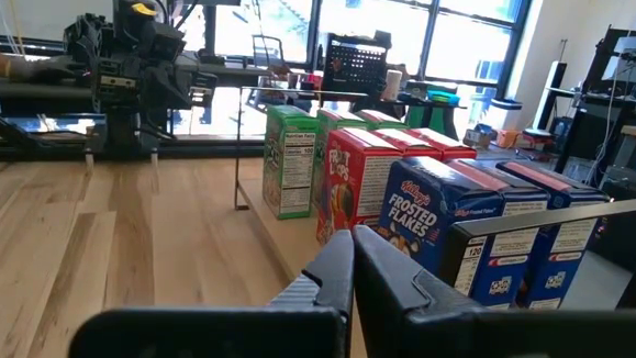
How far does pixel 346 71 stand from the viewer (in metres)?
2.487

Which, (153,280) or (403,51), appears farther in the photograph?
(403,51)

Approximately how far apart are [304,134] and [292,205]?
86 mm

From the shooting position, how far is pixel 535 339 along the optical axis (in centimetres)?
3.5

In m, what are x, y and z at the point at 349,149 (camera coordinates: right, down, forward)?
(0.028, -0.026, 0.314)

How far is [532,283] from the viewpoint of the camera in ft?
0.867

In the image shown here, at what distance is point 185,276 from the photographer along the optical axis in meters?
0.376

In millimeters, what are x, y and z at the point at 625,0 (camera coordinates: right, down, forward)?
(3694, -2146, 4216)

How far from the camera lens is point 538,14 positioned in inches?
183.18

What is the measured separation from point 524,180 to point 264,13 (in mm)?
4012

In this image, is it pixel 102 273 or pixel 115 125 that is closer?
pixel 102 273

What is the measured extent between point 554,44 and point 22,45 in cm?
590.7

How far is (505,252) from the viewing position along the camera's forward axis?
0.246 meters

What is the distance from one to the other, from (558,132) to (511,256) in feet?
17.589

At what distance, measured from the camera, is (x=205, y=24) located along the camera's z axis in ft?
4.878

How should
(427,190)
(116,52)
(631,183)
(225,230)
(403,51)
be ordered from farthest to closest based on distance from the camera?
1. (403,51)
2. (631,183)
3. (116,52)
4. (225,230)
5. (427,190)

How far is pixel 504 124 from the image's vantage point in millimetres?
5173

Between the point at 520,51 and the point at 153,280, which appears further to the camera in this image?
the point at 520,51

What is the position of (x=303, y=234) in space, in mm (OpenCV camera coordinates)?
(-16, 62, 398)

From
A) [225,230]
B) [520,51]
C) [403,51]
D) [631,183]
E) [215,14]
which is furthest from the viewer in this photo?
[520,51]

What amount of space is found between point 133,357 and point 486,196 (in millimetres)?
228

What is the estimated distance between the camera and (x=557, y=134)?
4628 millimetres

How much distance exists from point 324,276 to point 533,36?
19.118 feet
